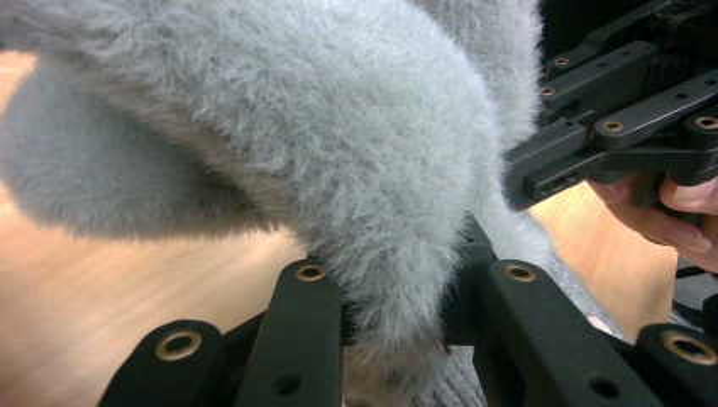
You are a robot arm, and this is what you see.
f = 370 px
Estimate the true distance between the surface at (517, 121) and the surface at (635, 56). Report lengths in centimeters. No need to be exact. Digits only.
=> 7
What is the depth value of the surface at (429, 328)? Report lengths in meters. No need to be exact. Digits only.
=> 0.08
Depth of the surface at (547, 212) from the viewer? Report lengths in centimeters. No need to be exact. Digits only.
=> 38
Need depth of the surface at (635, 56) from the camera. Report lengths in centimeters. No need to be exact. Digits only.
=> 14
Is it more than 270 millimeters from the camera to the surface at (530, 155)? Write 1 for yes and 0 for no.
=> 0
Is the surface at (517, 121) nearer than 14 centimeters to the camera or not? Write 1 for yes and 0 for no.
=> 1
